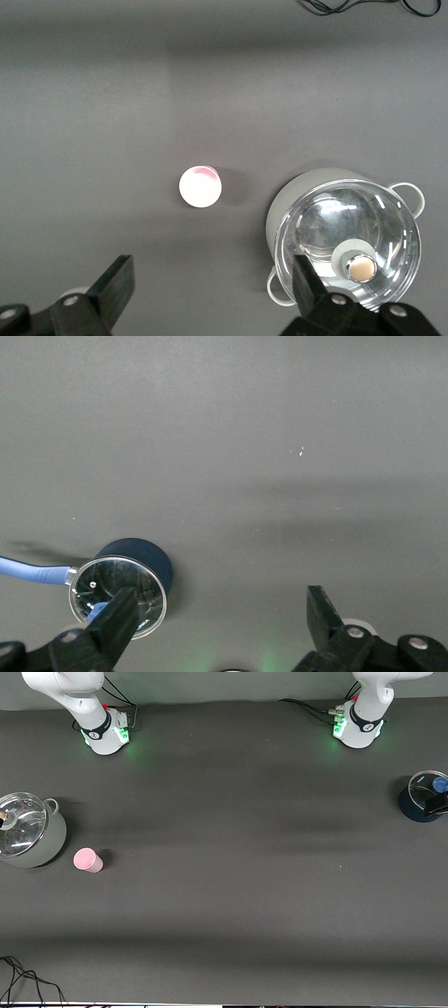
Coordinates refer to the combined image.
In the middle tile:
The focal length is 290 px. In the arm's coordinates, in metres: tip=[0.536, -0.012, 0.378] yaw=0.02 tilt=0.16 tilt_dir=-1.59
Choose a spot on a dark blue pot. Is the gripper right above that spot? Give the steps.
Dark blue pot: pixel (146, 554)
Spot straight below the gripper: (236, 478)
Offset right in the image ≈ -0.172 m
Offset up in the image ≈ -0.135 m
Image right, in the arm's axes = (cos(yaw), sin(yaw)) = (cos(0.02), sin(0.02)) = (1.000, 0.020)
Image up, in the arm's axes = (-sin(yaw), cos(yaw)) = (-0.020, 1.000)
Move = offset right * image right + offset up * image up = -0.172 * (1.000, 0.020) + (-0.135) * (-0.020, 1.000) = (-0.169, -0.138) m
Target = tip + move = (0.536, -0.012) + (-0.169, -0.138) = (0.367, -0.150) m
Length of the move = sqrt((-0.169)^2 + (-0.138)^2) = 0.218 m
Lined up (within 0.02 m)? 0.218 >= 0.02, so no
